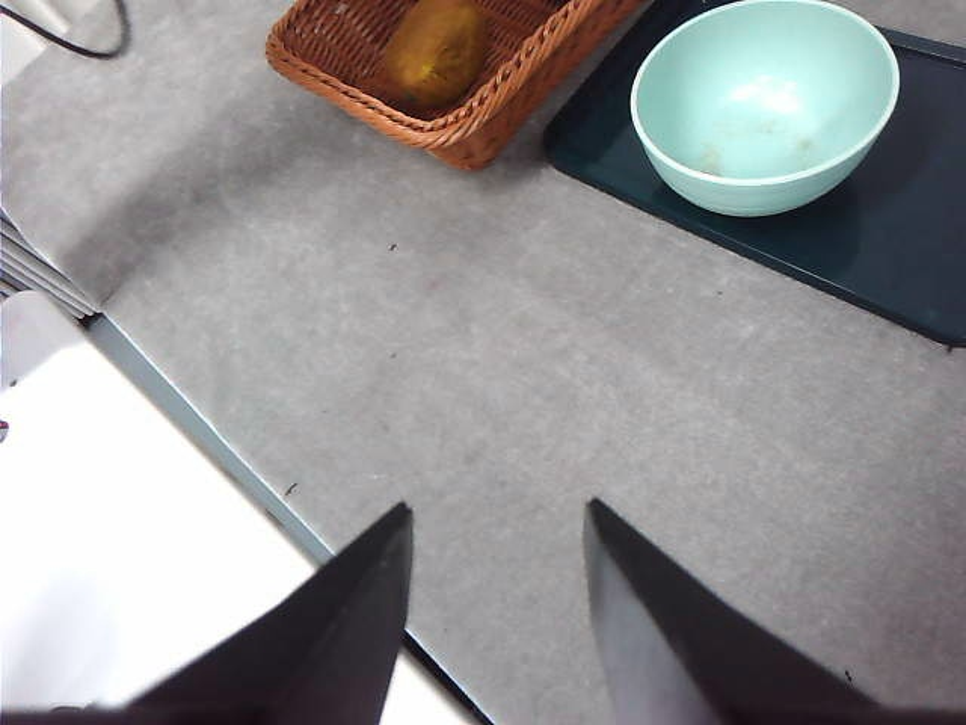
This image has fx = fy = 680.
1. What lateral correction lines the TCP up with the yellowish fruit?
A) right: 3.8 centimeters B) left: 3.8 centimeters
B
2. Hand frame: the yellowish fruit's up/down offset from the tool axis?
A) down: 9.8 centimeters B) up: 9.8 centimeters
B
3. Forward gap along the approach axis between gripper tips and the yellowish fruit?
A) 18.8 centimeters B) 67.1 centimeters C) 35.6 centimeters D) 10.0 centimeters
C
